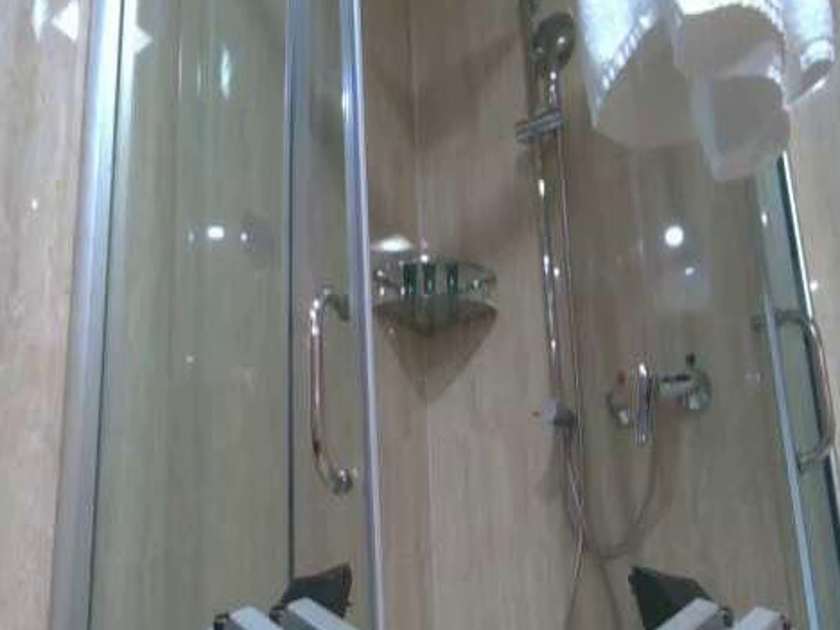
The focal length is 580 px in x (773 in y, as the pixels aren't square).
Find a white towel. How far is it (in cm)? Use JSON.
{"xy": [704, 40], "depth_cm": 52.5}
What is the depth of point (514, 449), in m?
1.384
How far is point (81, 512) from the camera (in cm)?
73.6
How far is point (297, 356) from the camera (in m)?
0.598
